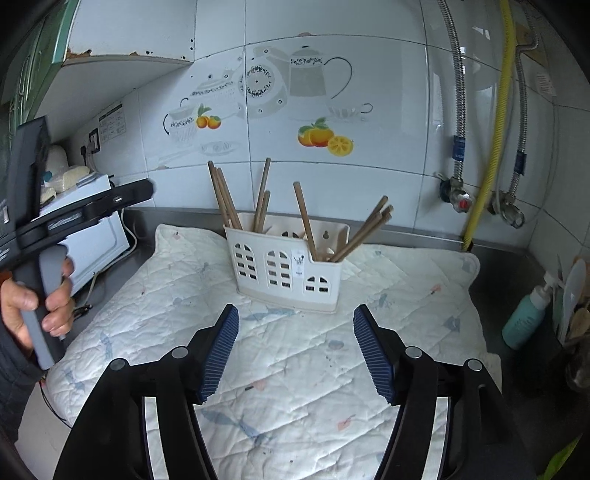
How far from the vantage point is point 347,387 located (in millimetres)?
259

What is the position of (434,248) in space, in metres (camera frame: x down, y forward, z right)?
(-0.005, 0.380, 0.269)

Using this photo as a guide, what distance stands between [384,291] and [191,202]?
487 mm

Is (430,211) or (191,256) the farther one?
(191,256)

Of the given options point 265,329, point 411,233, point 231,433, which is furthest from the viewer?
point 411,233

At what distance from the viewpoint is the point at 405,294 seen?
40.3cm

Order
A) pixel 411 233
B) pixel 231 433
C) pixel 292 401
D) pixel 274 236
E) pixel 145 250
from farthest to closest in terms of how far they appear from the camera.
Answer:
pixel 145 250, pixel 411 233, pixel 274 236, pixel 292 401, pixel 231 433

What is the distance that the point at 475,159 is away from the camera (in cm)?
28.8

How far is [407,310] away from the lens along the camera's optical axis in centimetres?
37.0

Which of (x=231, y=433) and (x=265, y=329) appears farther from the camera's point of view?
(x=265, y=329)

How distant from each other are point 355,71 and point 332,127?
0.113m

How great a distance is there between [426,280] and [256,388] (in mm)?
369

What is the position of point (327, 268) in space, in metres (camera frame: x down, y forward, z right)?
(0.026, 0.332, 0.049)

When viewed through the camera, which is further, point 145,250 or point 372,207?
point 145,250

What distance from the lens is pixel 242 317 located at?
37.4 centimetres

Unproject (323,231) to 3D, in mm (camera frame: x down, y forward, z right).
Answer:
(-32, 365, 47)

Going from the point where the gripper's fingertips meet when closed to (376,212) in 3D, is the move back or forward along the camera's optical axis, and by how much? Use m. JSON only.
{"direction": "forward", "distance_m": 0.106}

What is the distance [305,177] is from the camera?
1.351 feet

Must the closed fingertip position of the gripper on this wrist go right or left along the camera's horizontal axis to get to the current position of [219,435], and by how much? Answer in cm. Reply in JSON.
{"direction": "left", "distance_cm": 9.2}

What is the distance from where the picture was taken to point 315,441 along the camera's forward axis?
19.6cm

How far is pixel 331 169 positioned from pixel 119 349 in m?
0.508

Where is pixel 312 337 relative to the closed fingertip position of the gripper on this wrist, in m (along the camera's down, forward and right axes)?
(0.099, 0.207, 0.026)

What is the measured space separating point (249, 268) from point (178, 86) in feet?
1.435

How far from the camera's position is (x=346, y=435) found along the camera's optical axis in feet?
0.655

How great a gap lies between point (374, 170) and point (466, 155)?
0.184m

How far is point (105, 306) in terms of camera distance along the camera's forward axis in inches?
14.58

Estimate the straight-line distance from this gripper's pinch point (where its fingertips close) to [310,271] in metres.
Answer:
0.213
